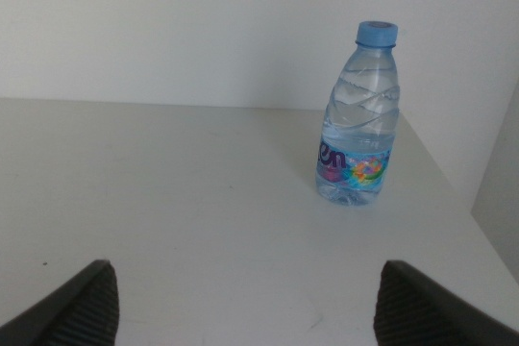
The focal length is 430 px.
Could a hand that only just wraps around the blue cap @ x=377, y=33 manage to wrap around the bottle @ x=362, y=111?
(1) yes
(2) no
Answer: 2
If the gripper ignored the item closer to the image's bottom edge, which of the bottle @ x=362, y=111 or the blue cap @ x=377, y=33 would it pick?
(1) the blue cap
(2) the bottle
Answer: 1
